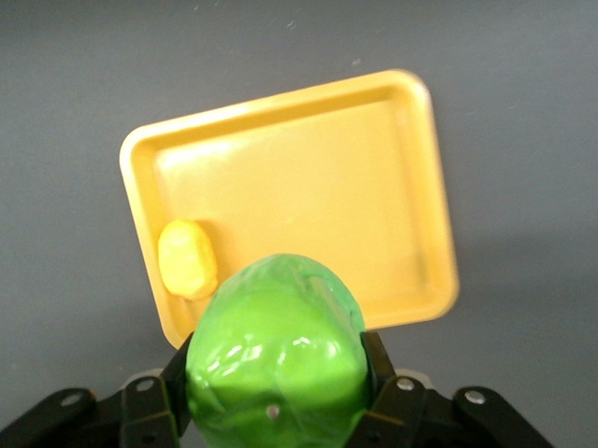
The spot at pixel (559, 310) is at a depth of 40.6cm.
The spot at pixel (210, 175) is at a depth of 41.0cm.
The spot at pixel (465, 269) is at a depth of 40.7cm.
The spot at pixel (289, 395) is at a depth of 11.2cm.
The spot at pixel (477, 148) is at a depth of 38.9cm.
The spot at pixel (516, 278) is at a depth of 40.4cm.
